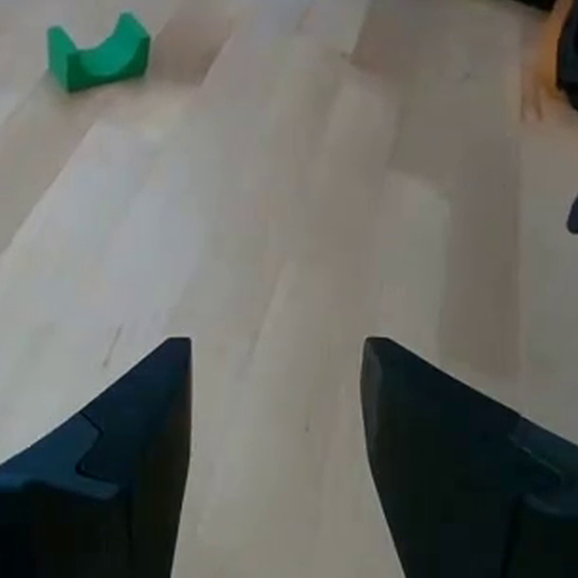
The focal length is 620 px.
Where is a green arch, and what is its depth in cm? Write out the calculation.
Position in the image: (99, 52)
Endpoints: (48, 62), (150, 41)
Size in the image = sqrt((150 - 48)^2 + (62 - 41)^2) = 104 px
Actual size: about 6.9 cm
Distance = focal length * actual size / size in the image = 620 * 6.9 / 104 = 41.1 cm
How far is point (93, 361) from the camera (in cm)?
29.8
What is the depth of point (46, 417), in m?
0.278
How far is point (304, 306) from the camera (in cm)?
33.8
